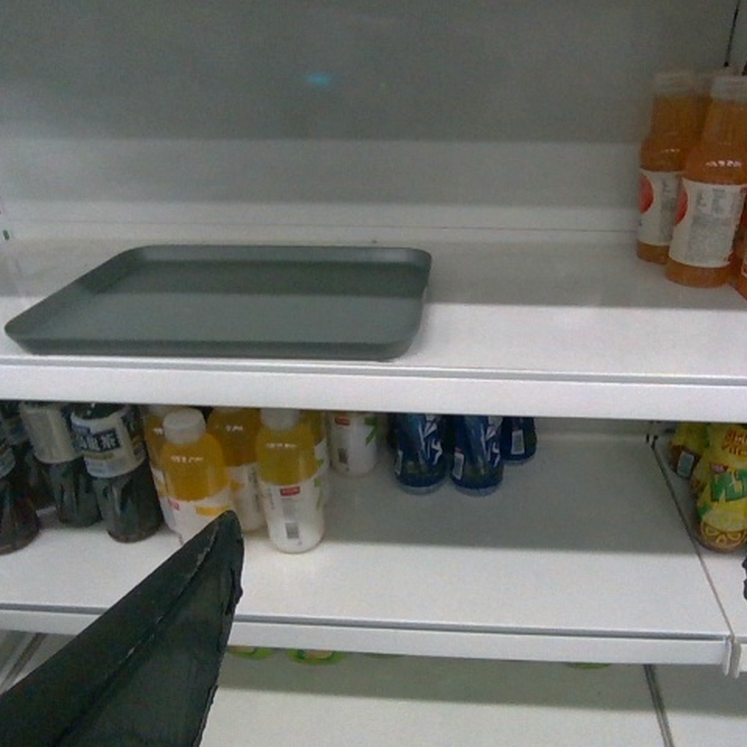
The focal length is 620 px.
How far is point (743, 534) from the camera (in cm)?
69.4
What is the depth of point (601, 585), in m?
0.673
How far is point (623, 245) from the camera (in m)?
0.764
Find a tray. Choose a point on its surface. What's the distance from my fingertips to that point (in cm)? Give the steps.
Where the fingertips would meet: at (489, 521), depth ~ 10.1 cm
Tray: at (366, 318), depth ~ 55.7 cm
Ahead = object depth - fingertip depth = 55.7 - 10.1 = 45.6 cm
Right of the fingertips ~ -7.0 cm
Down from the fingertips ~ -8.0 cm
Straight-line distance = sqrt(ahead**2 + right**2 + down**2) = sqrt(45.6**2 + (-7.0)**2 + (-8.0)**2) = 46.8 cm
